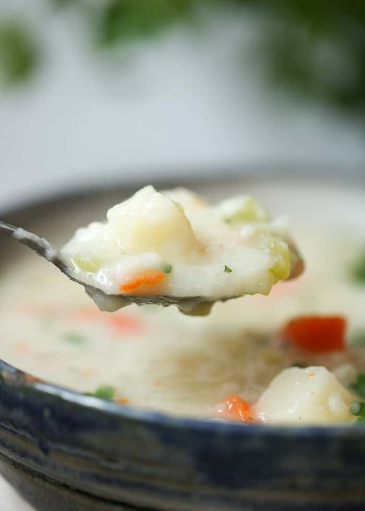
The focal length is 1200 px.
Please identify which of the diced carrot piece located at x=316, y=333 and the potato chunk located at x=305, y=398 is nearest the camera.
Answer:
potato chunk
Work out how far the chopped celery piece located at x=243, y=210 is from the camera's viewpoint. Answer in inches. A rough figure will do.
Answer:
11
